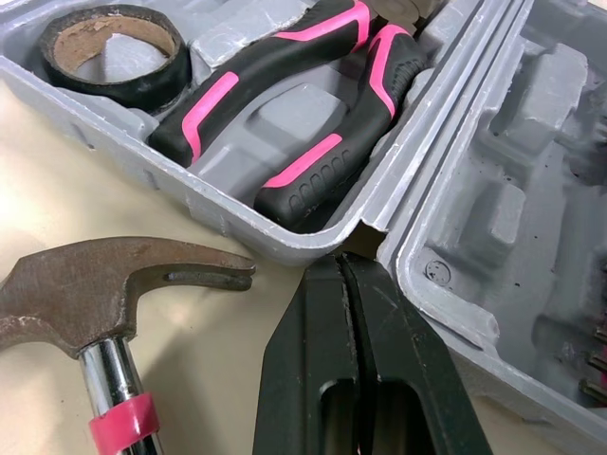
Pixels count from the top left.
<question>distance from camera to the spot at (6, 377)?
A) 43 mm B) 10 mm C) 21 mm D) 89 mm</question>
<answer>D</answer>
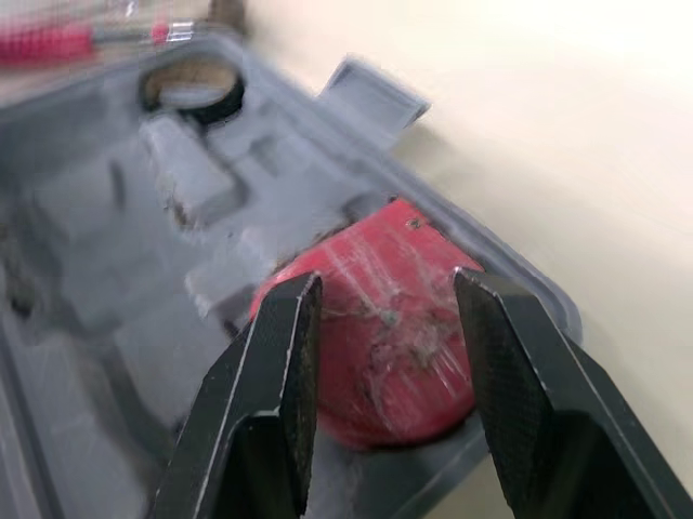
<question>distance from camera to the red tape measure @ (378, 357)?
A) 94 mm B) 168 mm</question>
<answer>A</answer>
